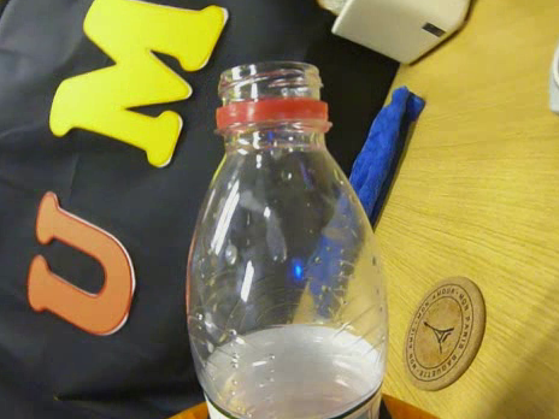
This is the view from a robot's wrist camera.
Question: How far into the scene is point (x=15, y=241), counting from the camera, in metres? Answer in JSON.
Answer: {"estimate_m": 0.699}

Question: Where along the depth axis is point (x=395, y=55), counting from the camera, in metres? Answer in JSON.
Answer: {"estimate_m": 0.531}

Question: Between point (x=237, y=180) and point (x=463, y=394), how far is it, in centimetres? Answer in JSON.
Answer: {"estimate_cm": 20.6}

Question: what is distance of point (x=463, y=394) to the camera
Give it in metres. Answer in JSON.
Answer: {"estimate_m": 0.191}

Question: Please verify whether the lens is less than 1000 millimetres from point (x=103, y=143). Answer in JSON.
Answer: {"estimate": true}

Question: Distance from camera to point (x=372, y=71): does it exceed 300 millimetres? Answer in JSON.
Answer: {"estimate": true}

